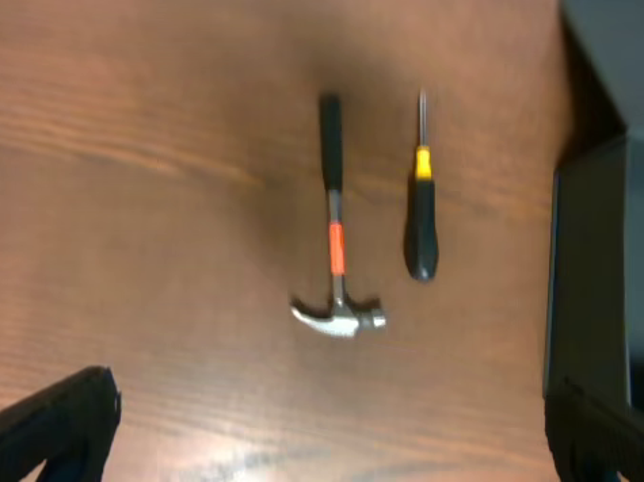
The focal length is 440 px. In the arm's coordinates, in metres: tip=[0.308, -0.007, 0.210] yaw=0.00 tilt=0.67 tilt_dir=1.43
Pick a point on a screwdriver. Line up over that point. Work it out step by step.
Screwdriver: at (419, 247)
Spot straight below the gripper: (295, 349)
Error right in the image ≈ 0.087 m
Error up in the image ≈ 0.073 m
Image right, in the arm's axes = (cos(yaw), sin(yaw)) = (cos(0.00), sin(0.00)) = (1.000, 0.000)
Image up, in the arm's axes = (-sin(yaw), cos(yaw)) = (0.000, 1.000)
Move = error right × image right + error up × image up = 0.087 × (1.000, 0.000) + 0.073 × (0.000, 1.000) = (0.087, 0.073) m
New position = tip + move = (0.308, -0.007) + (0.087, 0.073) = (0.395, 0.066) m
Distance to move = √(0.087² + 0.073²) = 0.114 m
Lined up before moving (within 0.02 m)? 0.114 ≥ 0.02, so no
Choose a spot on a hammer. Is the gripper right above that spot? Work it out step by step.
Hammer: at (350, 318)
Spot straight below the gripper: (295, 349)
Error right in the image ≈ 0.038 m
Error up in the image ≈ 0.022 m
Image right, in the arm's axes = (cos(yaw), sin(yaw)) = (cos(0.00), sin(0.00)) = (1.000, 0.000)
Image up, in the arm's axes = (-sin(yaw), cos(yaw)) = (0.000, 1.000)
Move = error right × image right + error up × image up = 0.038 × (1.000, 0.000) + 0.022 × (0.000, 1.000) = (0.038, 0.022) m
New position = tip + move = (0.308, -0.007) + (0.038, 0.022) = (0.346, 0.015) m
Distance to move = √(0.038² + 0.022²) = 0.044 m
Lined up (within 0.02 m)? 0.044 ≥ 0.02, so no
